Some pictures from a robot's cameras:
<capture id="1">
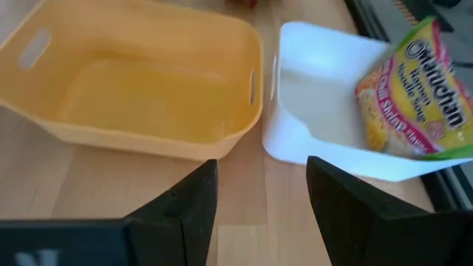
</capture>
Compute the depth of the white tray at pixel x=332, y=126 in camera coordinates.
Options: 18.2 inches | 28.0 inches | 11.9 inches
11.9 inches

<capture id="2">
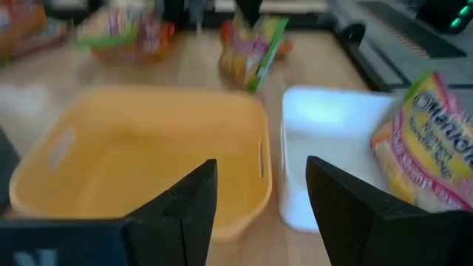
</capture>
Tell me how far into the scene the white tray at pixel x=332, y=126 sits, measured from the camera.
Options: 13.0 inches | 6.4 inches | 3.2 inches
13.0 inches

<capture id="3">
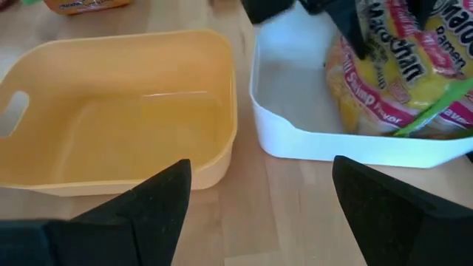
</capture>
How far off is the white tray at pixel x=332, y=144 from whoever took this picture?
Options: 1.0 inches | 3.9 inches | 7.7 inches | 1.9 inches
7.7 inches

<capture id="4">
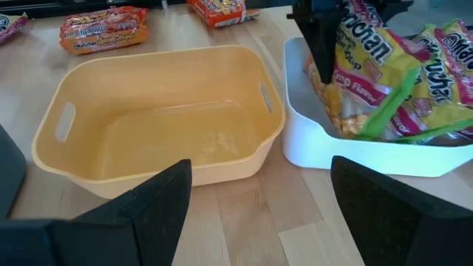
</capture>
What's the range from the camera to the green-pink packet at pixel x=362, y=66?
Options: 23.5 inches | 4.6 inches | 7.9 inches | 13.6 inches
7.9 inches

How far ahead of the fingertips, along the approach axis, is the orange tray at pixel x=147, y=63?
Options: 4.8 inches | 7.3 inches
7.3 inches

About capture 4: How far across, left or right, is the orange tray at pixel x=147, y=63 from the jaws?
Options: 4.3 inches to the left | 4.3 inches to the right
4.3 inches to the left

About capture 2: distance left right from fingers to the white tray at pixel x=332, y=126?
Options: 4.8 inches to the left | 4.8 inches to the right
4.8 inches to the right

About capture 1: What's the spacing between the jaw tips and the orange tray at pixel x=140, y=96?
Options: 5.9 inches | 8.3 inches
8.3 inches

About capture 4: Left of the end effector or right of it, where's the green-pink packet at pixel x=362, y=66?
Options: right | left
right

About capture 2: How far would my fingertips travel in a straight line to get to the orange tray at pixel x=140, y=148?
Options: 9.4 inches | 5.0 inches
9.4 inches

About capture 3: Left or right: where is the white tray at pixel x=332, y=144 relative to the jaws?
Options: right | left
right

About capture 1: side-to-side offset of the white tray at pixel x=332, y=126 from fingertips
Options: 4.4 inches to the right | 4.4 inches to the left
4.4 inches to the right

